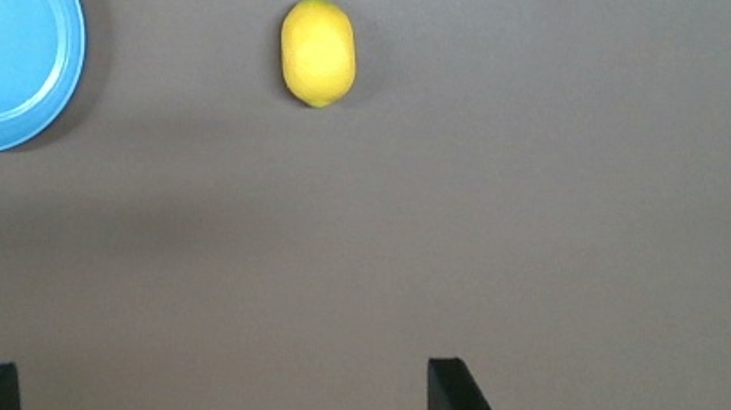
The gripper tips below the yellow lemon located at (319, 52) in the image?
yes
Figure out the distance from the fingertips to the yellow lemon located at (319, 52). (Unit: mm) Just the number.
386
